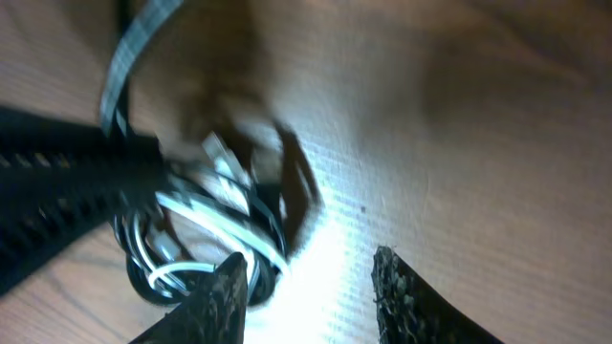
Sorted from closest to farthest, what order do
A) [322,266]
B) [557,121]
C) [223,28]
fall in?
[557,121]
[223,28]
[322,266]

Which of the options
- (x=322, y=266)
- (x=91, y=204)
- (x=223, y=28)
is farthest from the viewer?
(x=322, y=266)

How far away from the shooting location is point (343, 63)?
0.14 m

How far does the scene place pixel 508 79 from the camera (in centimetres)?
12.3

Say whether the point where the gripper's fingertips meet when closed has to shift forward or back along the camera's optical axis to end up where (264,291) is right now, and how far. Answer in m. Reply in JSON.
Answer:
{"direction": "forward", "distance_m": 0.066}

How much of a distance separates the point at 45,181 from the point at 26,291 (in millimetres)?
240

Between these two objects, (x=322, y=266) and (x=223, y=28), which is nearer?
(x=223, y=28)

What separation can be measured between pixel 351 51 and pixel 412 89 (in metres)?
0.03

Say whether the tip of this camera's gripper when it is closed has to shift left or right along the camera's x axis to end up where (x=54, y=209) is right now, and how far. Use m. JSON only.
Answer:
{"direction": "left", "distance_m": 0.069}

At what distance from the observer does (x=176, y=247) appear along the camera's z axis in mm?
185

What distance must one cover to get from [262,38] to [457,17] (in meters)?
0.08

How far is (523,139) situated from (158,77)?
0.571ft

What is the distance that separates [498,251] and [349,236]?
0.07m

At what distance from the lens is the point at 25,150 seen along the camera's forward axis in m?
0.08

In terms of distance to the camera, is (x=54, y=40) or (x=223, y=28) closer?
(x=223, y=28)

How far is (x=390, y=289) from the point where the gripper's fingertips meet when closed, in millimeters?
31

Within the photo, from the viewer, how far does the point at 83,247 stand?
21.3 centimetres

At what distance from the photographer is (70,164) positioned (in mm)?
90

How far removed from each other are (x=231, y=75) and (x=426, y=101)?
0.09 metres

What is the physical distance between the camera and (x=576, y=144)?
0.12 meters

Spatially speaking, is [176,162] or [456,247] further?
[176,162]

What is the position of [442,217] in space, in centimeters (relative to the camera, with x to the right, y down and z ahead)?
(6.5, 2.2, 14.5)

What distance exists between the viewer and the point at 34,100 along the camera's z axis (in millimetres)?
187

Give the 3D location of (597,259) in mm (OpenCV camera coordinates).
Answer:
(127, 38, 133)

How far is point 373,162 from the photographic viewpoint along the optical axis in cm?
14.6

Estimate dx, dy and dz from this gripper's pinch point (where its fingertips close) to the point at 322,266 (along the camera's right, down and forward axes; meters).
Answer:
(0.011, 0.017, 0.073)

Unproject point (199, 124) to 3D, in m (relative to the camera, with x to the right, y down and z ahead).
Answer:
(-0.055, -0.024, 0.163)
